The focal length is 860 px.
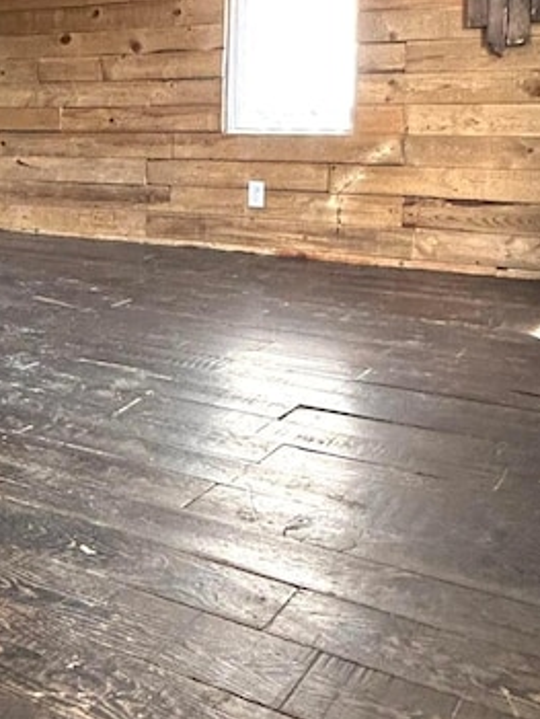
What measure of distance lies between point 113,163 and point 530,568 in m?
3.80

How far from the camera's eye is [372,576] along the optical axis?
1371 millimetres

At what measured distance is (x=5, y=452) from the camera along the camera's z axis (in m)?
1.68

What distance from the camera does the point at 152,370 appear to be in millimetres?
2306

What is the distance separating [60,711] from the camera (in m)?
1.00

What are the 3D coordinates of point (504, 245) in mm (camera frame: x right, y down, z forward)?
(1022, -534, 4043)

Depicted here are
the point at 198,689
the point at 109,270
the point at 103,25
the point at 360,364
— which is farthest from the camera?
the point at 103,25

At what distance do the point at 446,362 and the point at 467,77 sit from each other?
6.20 feet

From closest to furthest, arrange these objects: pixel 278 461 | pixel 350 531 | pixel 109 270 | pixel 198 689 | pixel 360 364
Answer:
pixel 198 689 → pixel 350 531 → pixel 278 461 → pixel 360 364 → pixel 109 270

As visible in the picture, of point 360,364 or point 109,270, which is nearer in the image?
point 360,364

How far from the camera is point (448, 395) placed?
226cm

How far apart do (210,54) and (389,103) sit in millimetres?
989

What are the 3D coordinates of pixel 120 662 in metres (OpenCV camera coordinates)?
(-0.18, 0.35, 1.10)

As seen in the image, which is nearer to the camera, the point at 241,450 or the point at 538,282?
the point at 241,450

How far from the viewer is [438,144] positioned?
4034mm

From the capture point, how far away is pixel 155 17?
4440 millimetres

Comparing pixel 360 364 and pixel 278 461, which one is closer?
pixel 278 461

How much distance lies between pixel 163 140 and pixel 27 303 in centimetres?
186

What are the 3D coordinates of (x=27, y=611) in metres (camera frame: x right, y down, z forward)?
(-0.32, 0.32, 1.18)

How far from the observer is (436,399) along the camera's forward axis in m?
2.23

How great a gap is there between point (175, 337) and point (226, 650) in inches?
63.0

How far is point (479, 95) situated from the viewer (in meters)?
3.91

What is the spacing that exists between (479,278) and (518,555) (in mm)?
2661
